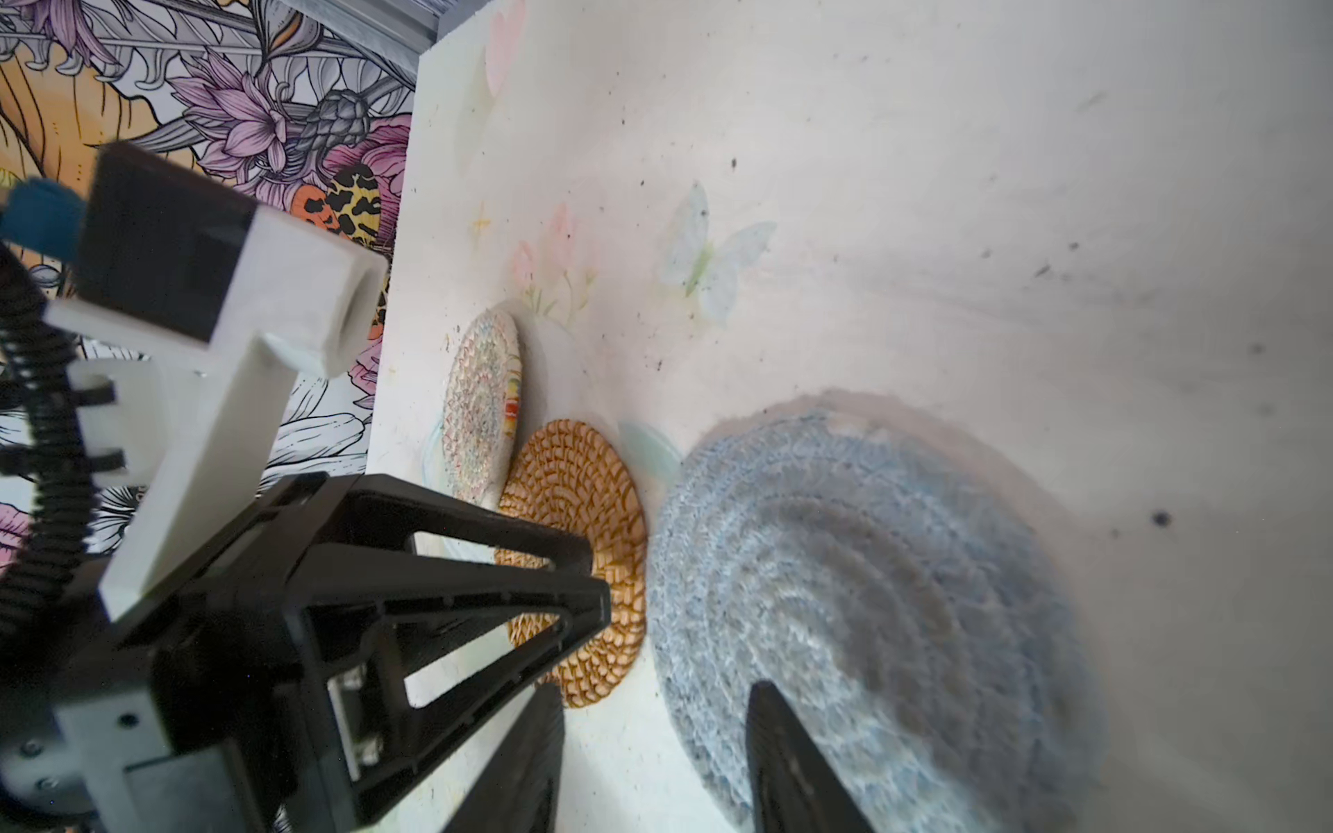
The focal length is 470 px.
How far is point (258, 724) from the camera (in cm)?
9.9
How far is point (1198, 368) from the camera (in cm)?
7.2
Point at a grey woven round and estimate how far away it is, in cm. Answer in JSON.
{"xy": [844, 577], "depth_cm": 10.5}
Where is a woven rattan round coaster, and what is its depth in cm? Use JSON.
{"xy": [571, 487], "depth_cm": 18.7}
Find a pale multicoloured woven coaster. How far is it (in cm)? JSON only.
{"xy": [479, 426], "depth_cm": 24.8}
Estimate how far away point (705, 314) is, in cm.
14.7
